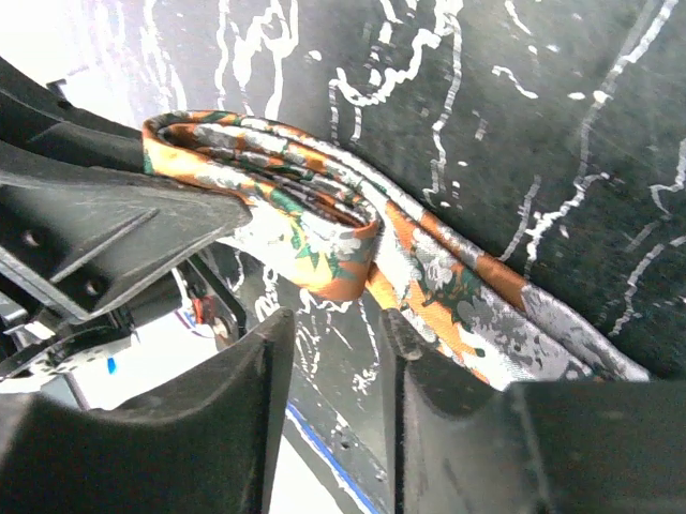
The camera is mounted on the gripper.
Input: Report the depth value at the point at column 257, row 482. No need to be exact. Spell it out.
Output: Nine centimetres
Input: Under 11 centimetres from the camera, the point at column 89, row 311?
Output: No
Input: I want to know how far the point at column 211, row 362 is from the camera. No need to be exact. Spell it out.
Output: Ten centimetres
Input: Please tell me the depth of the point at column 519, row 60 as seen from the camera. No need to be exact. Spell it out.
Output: Twelve centimetres
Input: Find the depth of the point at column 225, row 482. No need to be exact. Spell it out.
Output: Seven centimetres
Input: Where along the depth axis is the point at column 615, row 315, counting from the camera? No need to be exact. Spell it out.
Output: Twelve centimetres
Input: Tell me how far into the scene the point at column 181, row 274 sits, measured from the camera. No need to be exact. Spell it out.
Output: Forty centimetres
